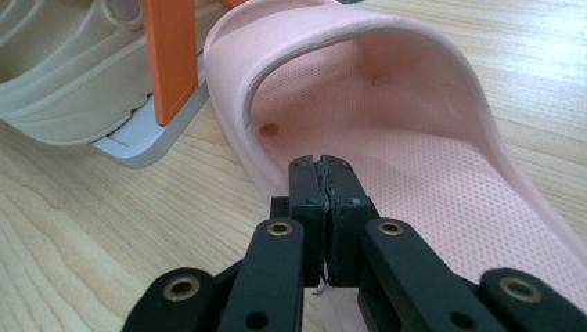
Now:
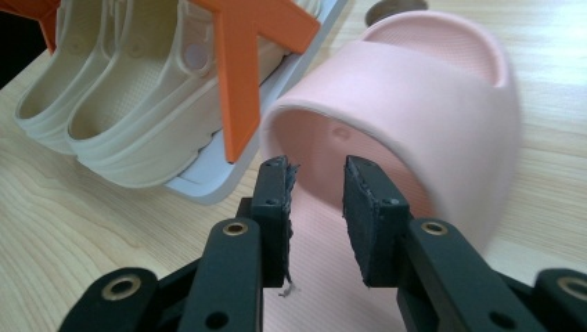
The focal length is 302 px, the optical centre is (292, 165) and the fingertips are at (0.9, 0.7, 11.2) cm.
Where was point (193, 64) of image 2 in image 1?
[121, 14]
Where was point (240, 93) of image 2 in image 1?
[171, 51]
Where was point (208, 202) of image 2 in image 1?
[136, 165]
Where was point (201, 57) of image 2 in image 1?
[132, 7]
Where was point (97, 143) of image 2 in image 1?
[6, 90]
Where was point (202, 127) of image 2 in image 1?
[136, 87]
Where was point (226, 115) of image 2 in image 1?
[155, 72]
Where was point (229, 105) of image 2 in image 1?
[157, 62]
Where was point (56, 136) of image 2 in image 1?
out of view
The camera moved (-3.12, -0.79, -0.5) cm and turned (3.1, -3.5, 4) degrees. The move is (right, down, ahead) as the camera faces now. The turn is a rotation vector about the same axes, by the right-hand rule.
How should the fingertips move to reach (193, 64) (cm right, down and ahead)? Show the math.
Match in image 1: (121, 14)
Lens distortion: small
Without the rotation = (121, 14) rotated by (-3.1, 3.5, -4) degrees = (139, 49)
Parallax in x = 139 - 193 = -54 px
Pixels from centre = 139 - 292 = -153 px
Depth = (focal length × move right - pixels from centre × move ahead) / parallax = (302 × (-3.12) - (-153) × (-0.5)) / (-54) = (-942.24 - 76.5) / (-54) = -1018.74 / (-54) = 18.9 cm
Right of the camera = (x - centre x) × depth / focal length = (193 - 292) × 18.9 / 302 = -6.2 cm
Down from the camera = (y - centre y) × depth / focal length = (64 - 165) × 18.9 / 302 = -6.3 cm
Offset = (right, down, depth) - fingertips = (-6.2, -6.3, 18.9) - (0.9, 0.7, 11.2) = (-7.1, -7.0, 7.7) cm
If I closed now, would that point be between the fingertips? no
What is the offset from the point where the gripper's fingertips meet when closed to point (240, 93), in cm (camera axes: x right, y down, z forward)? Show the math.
Match in image 1: (171, 51)
Lens distortion: small
Without the rotation = (171, 51) rotated by (-3.1, 3.5, -4) degrees = (187, 79)
Parallax in x = 187 - 240 = -53 px
Pixels from centre = 187 - 292 = -105 px
Depth = (focal length × move right - pixels from centre × move ahead) / parallax = (302 × (-3.12) - (-105) × (-0.5)) / (-53) = (-942.24 - 52.5) / (-53) = -994.74 / (-53) = 18.8 cm
Right of the camera = (x - centre x) × depth / focal length = (240 - 292) × 18.8 / 302 = -3.2 cm
Down from the camera = (y - centre y) × depth / focal length = (93 - 165) × 18.8 / 302 = -4.5 cm
Offset = (right, down, depth) - fingertips = (-3.2, -4.5, 18.8) - (0.9, 0.7, 11.2) = (-4.1, -5.2, 7.6) cm
If I closed now, would that point be between the fingertips? no
